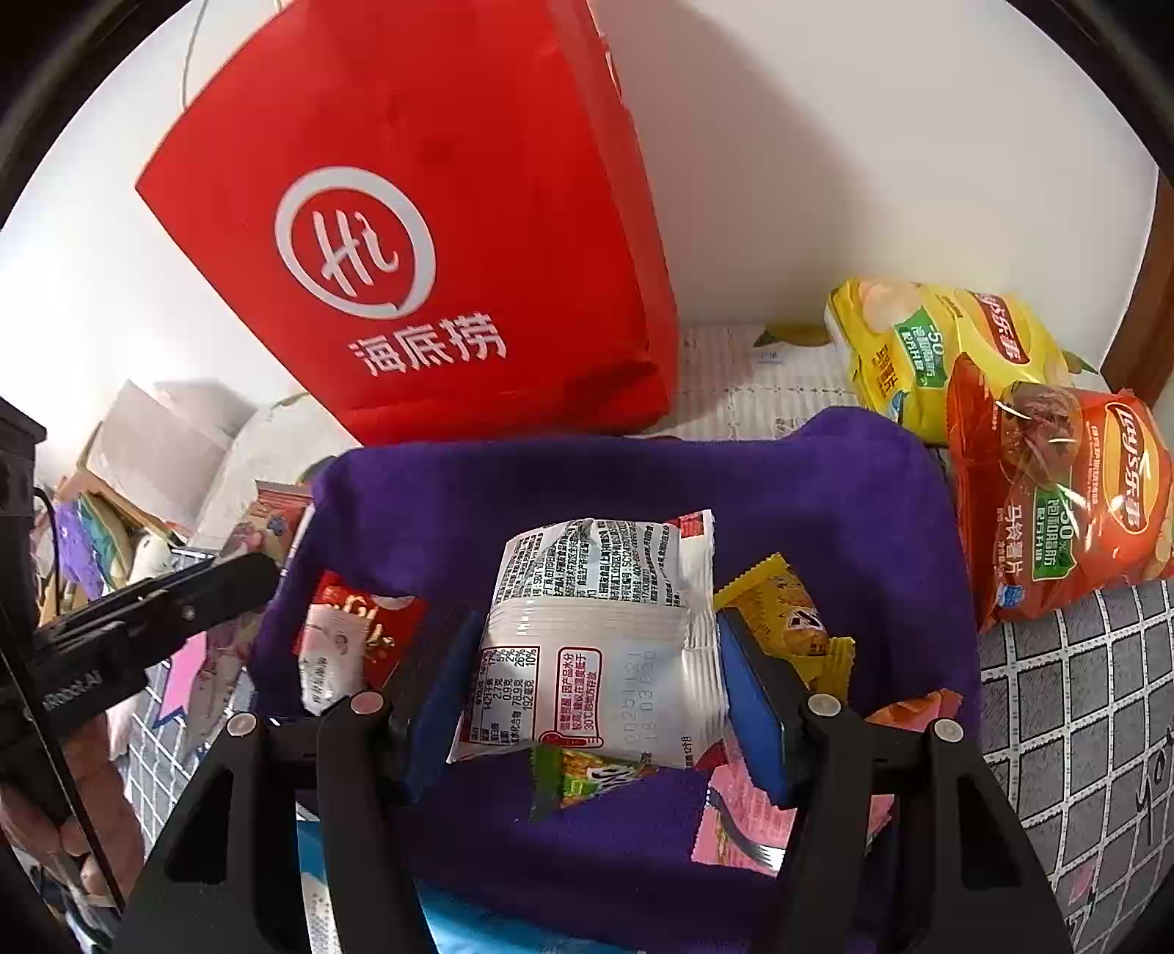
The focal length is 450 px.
Of the left or right border of the picture, which does the yellow chip bag seen at (899, 336) sit nearer to? Answer: right
Compared with the spot now at the image centre, does the yellow chip bag seen at (899, 336) slip out of the picture later or earlier when the camera turns left? Answer: earlier
